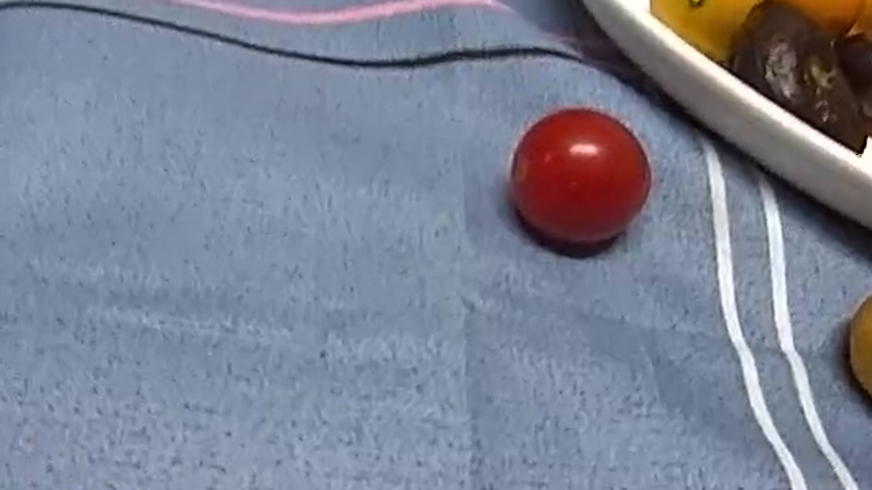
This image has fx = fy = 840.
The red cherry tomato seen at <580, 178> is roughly 3.1 cm across.
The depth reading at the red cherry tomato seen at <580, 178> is 17.4 cm.
